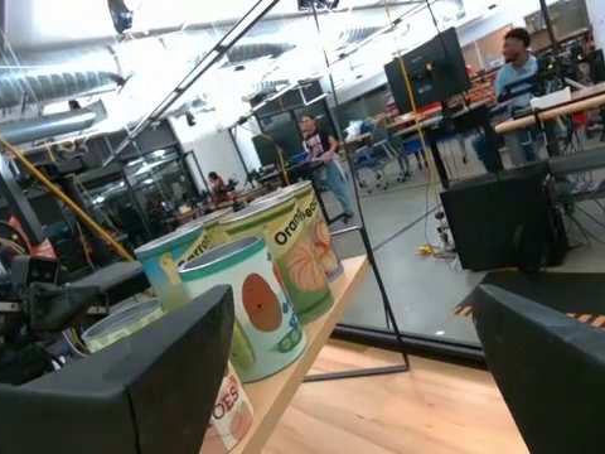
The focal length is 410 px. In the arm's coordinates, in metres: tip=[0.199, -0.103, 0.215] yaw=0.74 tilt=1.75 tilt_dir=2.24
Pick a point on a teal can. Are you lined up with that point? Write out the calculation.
Teal can: pixel (182, 245)
Spot straight below the gripper: below the picture
Offset right in the picture ≈ -0.137 m
Offset up in the picture ≈ 0.251 m
Picture right, in the arm's axes = (cos(yaw), sin(yaw)) = (cos(0.74), sin(0.74)) = (0.738, 0.674)
Picture up, in the arm's axes = (-sin(yaw), cos(yaw)) = (-0.674, 0.738)
Move = offset right × picture right + offset up × picture up = -0.137 × (0.738, 0.674) + 0.251 × (-0.674, 0.738) = (-0.270, 0.093) m
Goal = tip + move = (0.199, -0.103) + (-0.270, 0.093) = (-0.071, -0.010) m
Distance to move = √((-0.270)² + 0.093²) = 0.286 m
Lined up (within 0.02 m)? 0.286 ≥ 0.02, so no
